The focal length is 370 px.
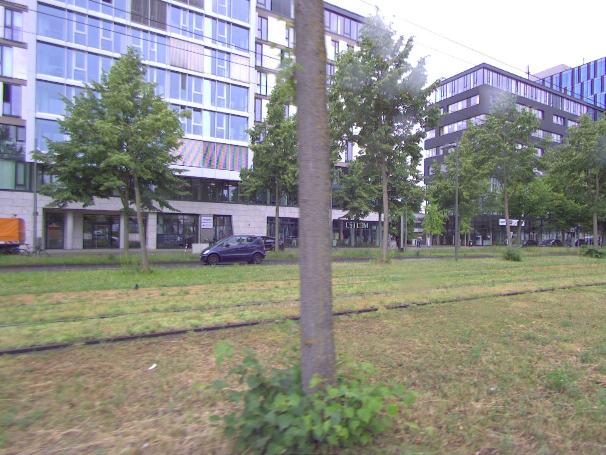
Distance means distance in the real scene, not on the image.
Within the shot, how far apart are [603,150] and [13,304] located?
106ft

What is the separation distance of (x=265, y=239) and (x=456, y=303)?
15.2m

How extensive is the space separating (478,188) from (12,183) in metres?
40.1

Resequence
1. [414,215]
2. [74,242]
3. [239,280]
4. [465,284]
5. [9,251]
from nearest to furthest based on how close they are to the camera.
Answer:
1. [465,284]
2. [239,280]
3. [9,251]
4. [74,242]
5. [414,215]

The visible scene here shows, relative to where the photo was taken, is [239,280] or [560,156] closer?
[239,280]

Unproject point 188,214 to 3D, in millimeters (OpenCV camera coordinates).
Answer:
(-11570, -1314, 38154)

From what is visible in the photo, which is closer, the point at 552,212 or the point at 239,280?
the point at 239,280

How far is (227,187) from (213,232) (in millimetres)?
5084

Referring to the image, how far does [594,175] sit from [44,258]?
3557 cm

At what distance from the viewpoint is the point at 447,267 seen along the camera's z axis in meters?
15.0

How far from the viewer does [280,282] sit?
10056 millimetres

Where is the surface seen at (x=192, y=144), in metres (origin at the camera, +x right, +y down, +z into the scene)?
(-10.34, -7.46, 35.48)

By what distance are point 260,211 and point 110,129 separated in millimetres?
29306

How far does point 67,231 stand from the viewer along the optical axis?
33.3m

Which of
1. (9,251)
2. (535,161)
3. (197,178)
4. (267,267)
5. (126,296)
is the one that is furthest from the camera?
(197,178)

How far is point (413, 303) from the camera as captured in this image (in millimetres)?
7198

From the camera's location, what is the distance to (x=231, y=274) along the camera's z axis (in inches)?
462

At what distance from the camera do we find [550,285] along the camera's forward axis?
949cm

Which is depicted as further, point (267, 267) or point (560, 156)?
point (560, 156)

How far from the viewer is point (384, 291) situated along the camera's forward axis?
838 cm

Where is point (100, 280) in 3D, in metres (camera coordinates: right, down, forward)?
(-5.31, 1.33, 9.99)

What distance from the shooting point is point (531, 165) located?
22.9 metres

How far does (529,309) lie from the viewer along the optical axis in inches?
264
